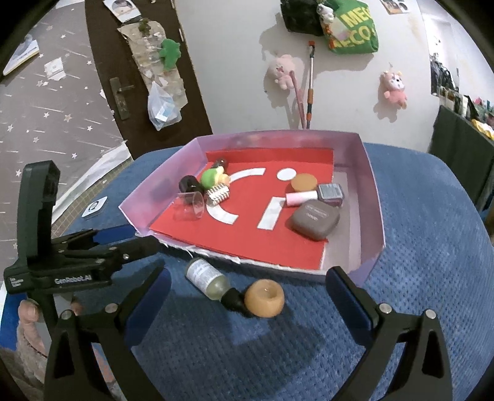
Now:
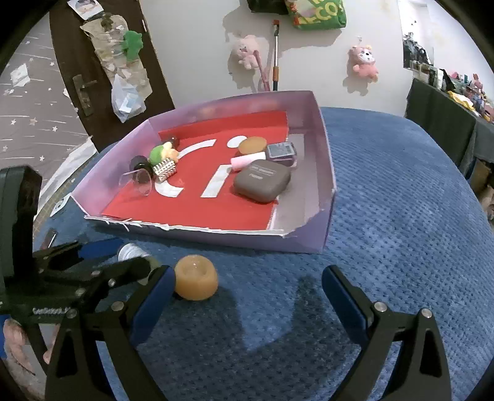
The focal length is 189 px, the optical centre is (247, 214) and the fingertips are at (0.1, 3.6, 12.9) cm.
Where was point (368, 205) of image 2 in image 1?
[399, 247]
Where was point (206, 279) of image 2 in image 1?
[275, 301]
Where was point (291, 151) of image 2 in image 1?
[340, 194]
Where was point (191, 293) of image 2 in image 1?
[261, 311]
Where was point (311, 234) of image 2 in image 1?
[359, 275]
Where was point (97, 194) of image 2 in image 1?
[144, 207]
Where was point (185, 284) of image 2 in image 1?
[257, 303]
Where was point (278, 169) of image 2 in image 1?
[329, 211]
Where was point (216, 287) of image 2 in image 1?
[282, 308]
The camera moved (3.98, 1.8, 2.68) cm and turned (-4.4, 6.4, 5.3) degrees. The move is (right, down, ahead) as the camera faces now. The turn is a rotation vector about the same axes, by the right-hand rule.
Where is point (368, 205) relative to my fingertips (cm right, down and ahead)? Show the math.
In image 1: (399, 247)
Lens distortion: too large to triangulate
Depth: about 15.9 cm
Right of the camera: about 11.9 cm
Down from the camera: about -0.8 cm
Offset = (right, down, depth) - fingertips = (11.9, -0.8, 15.9) - (0.1, 3.6, 12.9) = (11.8, -4.4, 3.0) cm
Would the fingertips close on that exact spot? no
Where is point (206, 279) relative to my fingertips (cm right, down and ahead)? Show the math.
In image 1: (275, 301)
Lens distortion: too large to triangulate
Depth: about 12.3 cm
Right of the camera: about -2.8 cm
Down from the camera: about 4.5 cm
Offset = (right, down, depth) - fingertips = (-2.8, 4.5, 12.3) - (0.1, 3.6, 12.9) = (-2.9, 0.9, -0.6) cm
Would the fingertips close on that exact spot? maybe
